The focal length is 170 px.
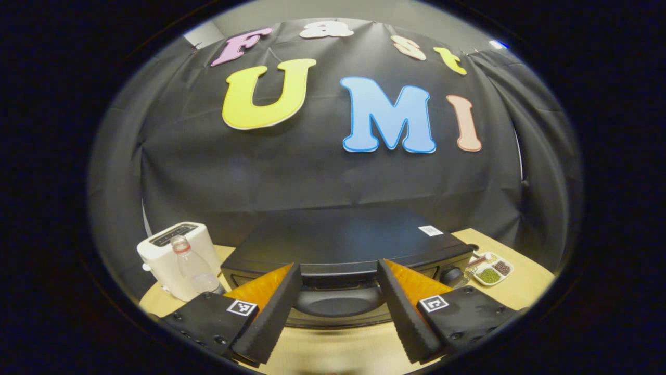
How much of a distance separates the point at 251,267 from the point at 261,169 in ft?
1.24

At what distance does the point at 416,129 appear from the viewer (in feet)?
1.60

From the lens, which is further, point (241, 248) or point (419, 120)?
point (419, 120)

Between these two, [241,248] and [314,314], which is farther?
[241,248]

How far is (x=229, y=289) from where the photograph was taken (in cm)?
30.2

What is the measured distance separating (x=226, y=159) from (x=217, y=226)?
27.1 centimetres

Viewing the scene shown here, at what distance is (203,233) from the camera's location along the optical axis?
0.33 metres

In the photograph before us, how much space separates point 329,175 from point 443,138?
460 millimetres

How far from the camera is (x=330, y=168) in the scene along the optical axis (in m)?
0.49

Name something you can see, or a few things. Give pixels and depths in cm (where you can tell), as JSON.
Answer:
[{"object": "black electric oven", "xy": [343, 239], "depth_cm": 23.3}, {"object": "clear plastic bottle", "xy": [193, 266]}, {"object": "white toaster", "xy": [171, 257]}]

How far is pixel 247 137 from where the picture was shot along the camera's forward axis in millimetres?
442

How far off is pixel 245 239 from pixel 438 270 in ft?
0.93

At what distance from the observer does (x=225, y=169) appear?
45.2 centimetres

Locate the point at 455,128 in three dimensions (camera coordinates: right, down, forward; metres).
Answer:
(0.496, -0.292, 0.500)

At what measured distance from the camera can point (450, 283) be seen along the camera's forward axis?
15.1cm

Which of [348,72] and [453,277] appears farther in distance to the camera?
[348,72]

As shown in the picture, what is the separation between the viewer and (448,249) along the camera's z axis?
0.17m

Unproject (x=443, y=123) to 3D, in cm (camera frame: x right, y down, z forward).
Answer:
(42.5, -29.8, 49.3)
